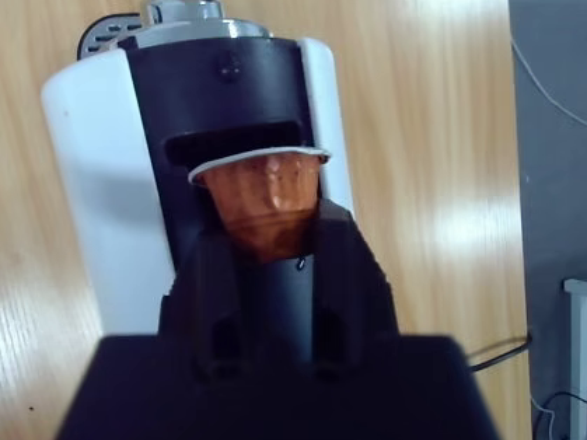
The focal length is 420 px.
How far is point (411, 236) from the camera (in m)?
0.408
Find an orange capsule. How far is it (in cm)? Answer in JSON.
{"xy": [262, 202], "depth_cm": 10.4}
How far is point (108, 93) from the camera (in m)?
0.111
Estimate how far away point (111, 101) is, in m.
0.112
